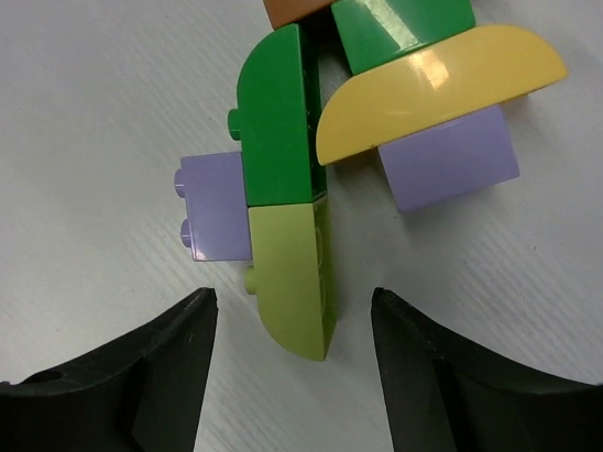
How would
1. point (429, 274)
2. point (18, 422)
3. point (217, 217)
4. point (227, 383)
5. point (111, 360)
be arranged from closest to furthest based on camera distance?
1. point (18, 422)
2. point (111, 360)
3. point (217, 217)
4. point (429, 274)
5. point (227, 383)

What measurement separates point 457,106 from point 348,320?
8.3cm

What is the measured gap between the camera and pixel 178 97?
0.509 ft

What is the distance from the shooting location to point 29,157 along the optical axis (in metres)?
0.17

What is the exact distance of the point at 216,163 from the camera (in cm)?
12.3

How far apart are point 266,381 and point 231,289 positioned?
0.127 ft

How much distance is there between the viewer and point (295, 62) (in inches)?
4.49

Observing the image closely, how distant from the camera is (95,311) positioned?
0.18 m

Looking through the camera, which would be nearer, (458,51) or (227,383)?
(458,51)

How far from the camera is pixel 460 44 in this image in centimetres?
10.7

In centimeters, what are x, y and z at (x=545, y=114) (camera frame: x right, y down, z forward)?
(7.4, -3.4, 13.3)

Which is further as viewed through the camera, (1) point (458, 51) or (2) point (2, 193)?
(2) point (2, 193)

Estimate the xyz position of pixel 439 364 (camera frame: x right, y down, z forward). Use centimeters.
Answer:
(2.6, 2.6, 8.1)

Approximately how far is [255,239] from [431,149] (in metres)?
0.05

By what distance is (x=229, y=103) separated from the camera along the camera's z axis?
5.98 inches

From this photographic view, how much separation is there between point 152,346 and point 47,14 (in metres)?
0.14

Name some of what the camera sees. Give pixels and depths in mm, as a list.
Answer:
- yellow curved brick (439, 90): 109 mm
- green brick (276, 119): 117 mm
- lilac brick (214, 206): 125 mm
- lime brick (294, 273): 123 mm

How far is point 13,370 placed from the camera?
0.627ft
